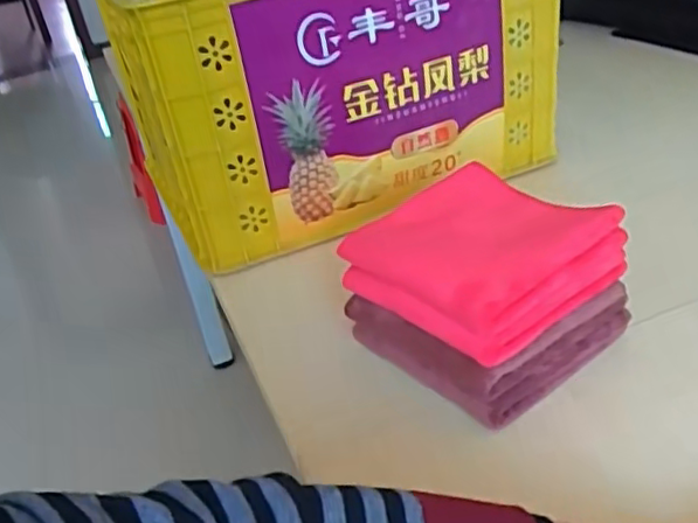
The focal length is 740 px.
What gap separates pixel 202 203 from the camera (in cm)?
77.9

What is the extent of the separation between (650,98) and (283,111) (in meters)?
0.62

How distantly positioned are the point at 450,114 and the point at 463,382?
39.7cm

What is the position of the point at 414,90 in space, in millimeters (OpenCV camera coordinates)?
(70, -182, 791)

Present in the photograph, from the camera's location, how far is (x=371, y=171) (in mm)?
811

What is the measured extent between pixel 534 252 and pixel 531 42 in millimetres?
382

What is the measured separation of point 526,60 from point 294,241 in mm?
338

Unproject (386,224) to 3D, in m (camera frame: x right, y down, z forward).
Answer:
(0.032, -0.031, 0.633)

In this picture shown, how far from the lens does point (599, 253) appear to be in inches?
21.76

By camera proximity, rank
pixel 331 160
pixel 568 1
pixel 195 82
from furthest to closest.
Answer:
1. pixel 568 1
2. pixel 331 160
3. pixel 195 82

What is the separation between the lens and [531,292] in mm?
518

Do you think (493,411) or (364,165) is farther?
(364,165)

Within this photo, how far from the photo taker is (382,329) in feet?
2.02

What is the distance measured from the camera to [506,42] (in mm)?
818

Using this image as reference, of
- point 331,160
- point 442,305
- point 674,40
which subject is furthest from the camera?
point 674,40

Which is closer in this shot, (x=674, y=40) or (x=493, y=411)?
(x=493, y=411)

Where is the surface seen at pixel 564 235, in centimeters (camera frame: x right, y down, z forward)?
(16.4, -2.0, 56.4)

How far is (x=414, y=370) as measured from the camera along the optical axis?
0.61 metres

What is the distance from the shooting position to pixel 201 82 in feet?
2.30

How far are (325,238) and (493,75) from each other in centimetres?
26.5

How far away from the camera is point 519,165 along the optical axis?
2.951ft

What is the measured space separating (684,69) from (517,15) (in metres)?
0.48

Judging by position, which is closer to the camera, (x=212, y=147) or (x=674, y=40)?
(x=212, y=147)
